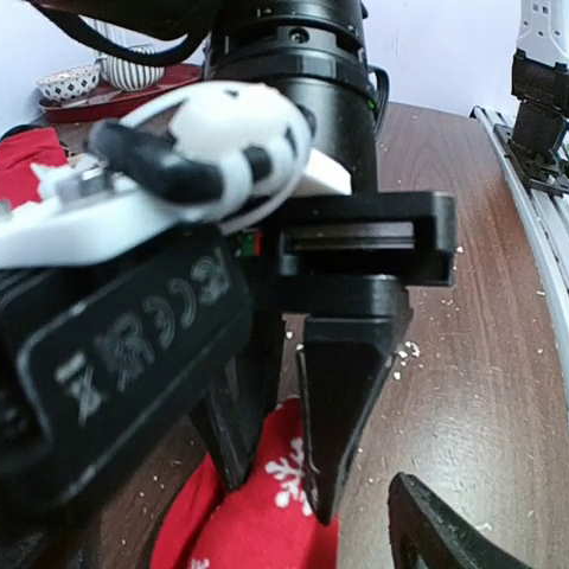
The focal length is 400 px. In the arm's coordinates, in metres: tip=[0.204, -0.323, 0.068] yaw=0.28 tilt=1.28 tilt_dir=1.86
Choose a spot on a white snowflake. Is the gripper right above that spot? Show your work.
White snowflake: at (289, 473)
Where the gripper would land: (244, 499)
Error right in the picture ≈ 0.013 m
Error up in the picture ≈ 0.015 m
Picture right, in the arm's axes = (cos(yaw), sin(yaw)) = (cos(0.28), sin(0.28)) = (0.961, 0.276)
Picture up, in the arm's axes = (-sin(yaw), cos(yaw)) = (-0.276, 0.961)
Move = error right · picture right + error up · picture up = 0.013 · (0.961, 0.276) + 0.015 · (-0.276, 0.961) = (0.008, 0.018) m
Goal = tip + move = (0.204, -0.323) + (0.008, 0.018) = (0.212, -0.305) m
Length of the move = √(0.008² + 0.018²) = 0.01970 m
Lined up (within 0.02 m)? 0.01970 < 0.02, so yes
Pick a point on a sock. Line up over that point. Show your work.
Sock: at (262, 526)
Where the gripper would land: (244, 499)
Error right in the picture ≈ 0.004 m
Error up in the picture ≈ -0.002 m
Picture right, in the arm's axes = (cos(yaw), sin(yaw)) = (cos(0.28), sin(0.28)) = (0.961, 0.276)
Picture up, in the arm's axes = (-sin(yaw), cos(yaw)) = (-0.276, 0.961)
Move = error right · picture right + error up · picture up = 0.004 · (0.961, 0.276) + (-0.002) · (-0.276, 0.961) = (0.004, -0.001) m
Goal = tip + move = (0.204, -0.323) + (0.004, -0.001) = (0.208, -0.324) m
Length of the move = √(0.004² + (-0.001)²) = 0.004 m
Already lined up (within 0.02 m)? 0.004 < 0.02, so yes
